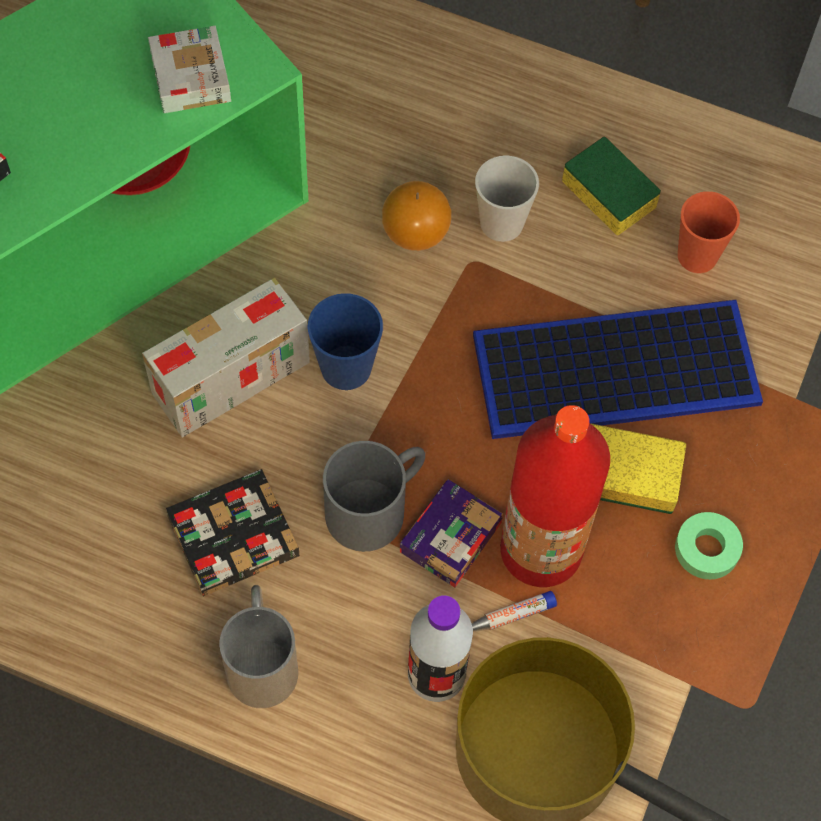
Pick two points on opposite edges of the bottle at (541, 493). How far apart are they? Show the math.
True size ≈ 8.5 cm
Endpoints: (510, 487), (597, 504)
Size in pixels = √((597 - 510)² + (504 - 487)²) = 89 px
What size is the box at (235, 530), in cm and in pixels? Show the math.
True size ≈ 10.9 cm
Endpoints: (184, 552), (281, 511)
Size in pixels = √((281 - 184)² + (552 - 511)²) = 105 px
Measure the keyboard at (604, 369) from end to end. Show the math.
True size ≈ 30.1 cm
Endpoints: (482, 385), (749, 351)
Size in pixels = √((749 - 482)² + (385 - 351)²) = 269 px
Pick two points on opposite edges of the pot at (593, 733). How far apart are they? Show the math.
True size ≈ 15.0 cm
Endpoints: (593, 653), (593, 810)
Size in pixels = 810 - 653 = 157 px
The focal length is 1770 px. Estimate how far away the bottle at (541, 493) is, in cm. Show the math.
Distance = focal length · true size / size in pixels = 1770 · 8.5 / 89 = 169.0 cm
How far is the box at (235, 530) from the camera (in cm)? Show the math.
Distance = focal length · true size / size in pixels = 1770 · 10.9 / 105 = 183.7 cm
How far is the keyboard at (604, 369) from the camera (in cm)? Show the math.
Distance = focal length · true size / size in pixels = 1770 · 30.1 / 269 = 198.1 cm
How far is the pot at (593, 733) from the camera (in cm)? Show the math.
Distance = focal length · true size / size in pixels = 1770 · 15.0 / 157 = 169.1 cm
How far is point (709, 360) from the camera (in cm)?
195.9
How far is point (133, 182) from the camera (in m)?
2.051
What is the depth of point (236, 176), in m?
2.062
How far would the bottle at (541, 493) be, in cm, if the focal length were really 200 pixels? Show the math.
Distance = focal length · true size / size in pixels = 200 · 8.5 / 89 = 19.1 cm
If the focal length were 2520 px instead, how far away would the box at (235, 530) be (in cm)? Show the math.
Distance = focal length · true size / size in pixels = 2520 · 10.9 / 105 = 261.6 cm
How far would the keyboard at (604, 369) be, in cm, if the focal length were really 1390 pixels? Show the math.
Distance = focal length · true size / size in pixels = 1390 · 30.1 / 269 = 155.5 cm
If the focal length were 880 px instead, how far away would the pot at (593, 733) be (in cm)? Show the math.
Distance = focal length · true size / size in pixels = 880 · 15.0 / 157 = 84.1 cm
